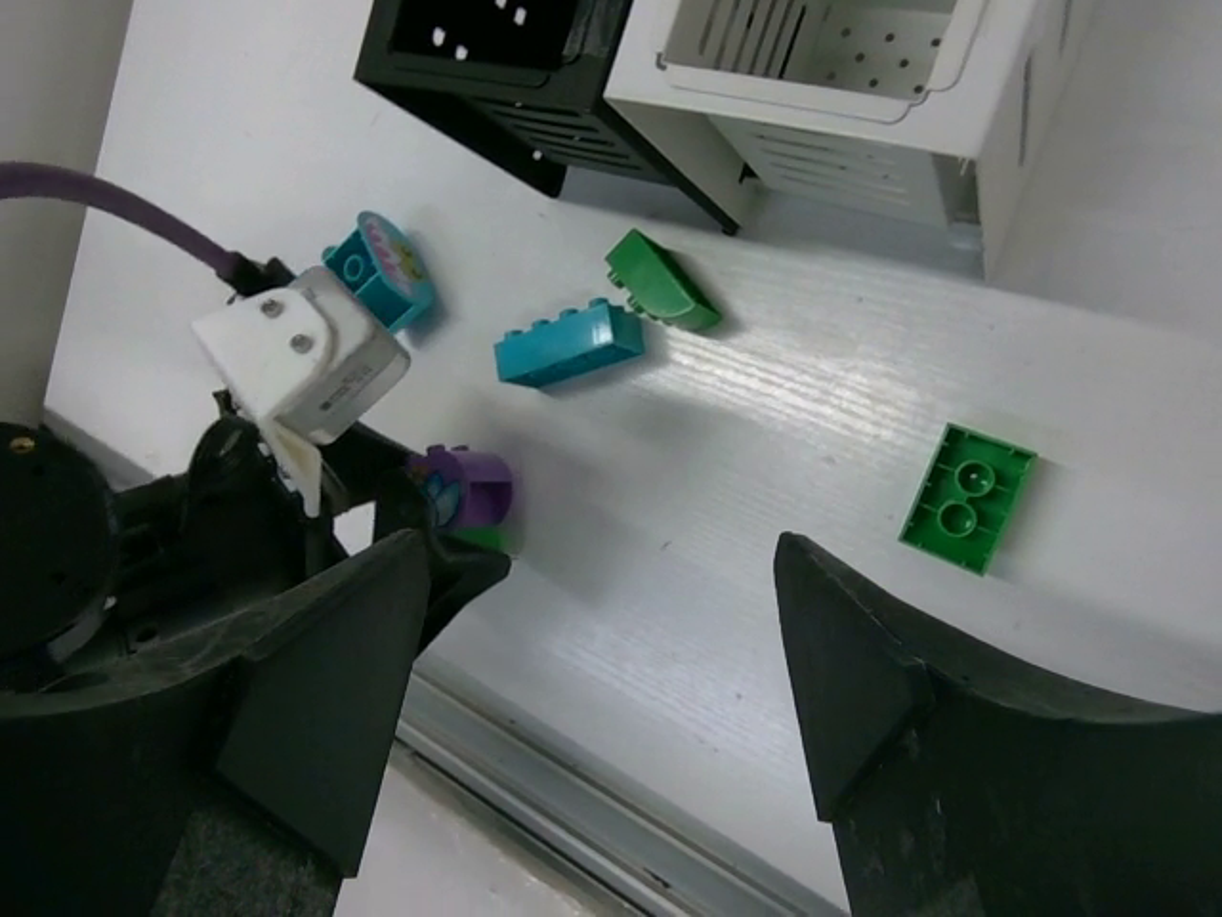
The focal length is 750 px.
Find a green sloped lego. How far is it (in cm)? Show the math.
Position in the image: (663, 281)
Edge pixels: (619, 242), (694, 331)
Span in the image = √((694 - 619)² + (331 - 242)²) = 116 px
True span ≈ 5.1 cm
Depth = focal length × true span / span in the image = 750 × 5.1 / 116 = 33.0 cm
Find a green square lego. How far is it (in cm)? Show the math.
Position in the image: (969, 497)
Edge pixels: (941, 559), (994, 438)
Span in the image = √((994 - 941)² + (559 - 438)²) = 132 px
True span ≈ 4.7 cm
Depth = focal length × true span / span in the image = 750 × 4.7 / 132 = 26.7 cm
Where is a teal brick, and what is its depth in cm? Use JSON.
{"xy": [568, 344], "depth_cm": 33.8}
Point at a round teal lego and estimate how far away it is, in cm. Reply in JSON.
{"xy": [384, 274], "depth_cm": 38.0}
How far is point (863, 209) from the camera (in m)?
0.288
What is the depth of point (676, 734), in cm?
34.1
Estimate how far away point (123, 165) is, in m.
0.565
